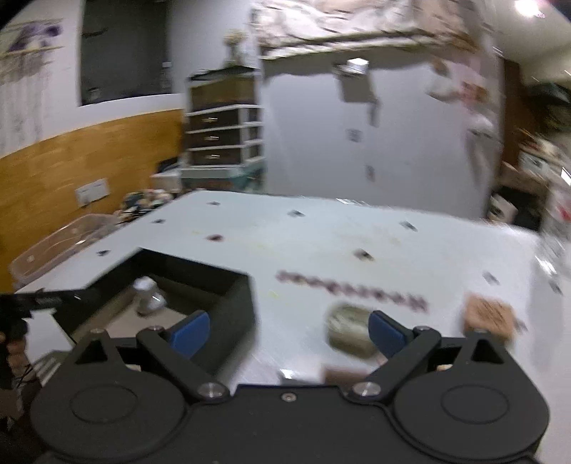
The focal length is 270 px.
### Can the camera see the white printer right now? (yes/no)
No.

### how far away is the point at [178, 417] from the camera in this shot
1.7 inches.

